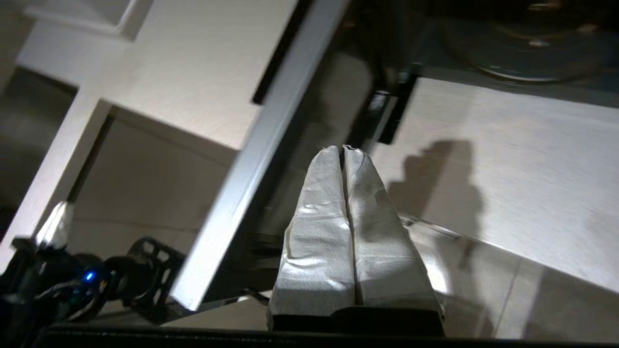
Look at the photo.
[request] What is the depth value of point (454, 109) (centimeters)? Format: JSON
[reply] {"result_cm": 50.2}
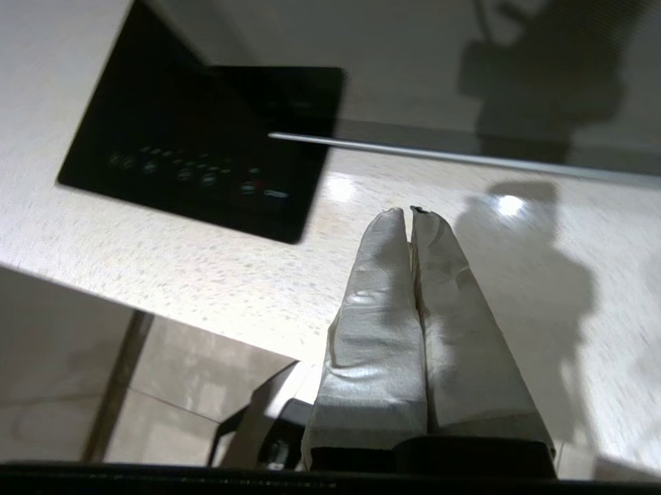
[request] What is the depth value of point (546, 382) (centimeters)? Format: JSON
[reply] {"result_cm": 32.1}
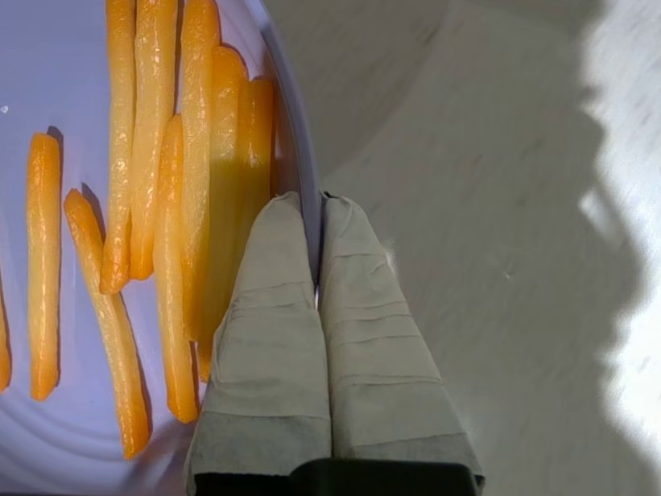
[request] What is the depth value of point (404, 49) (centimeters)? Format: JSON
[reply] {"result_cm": 22.5}
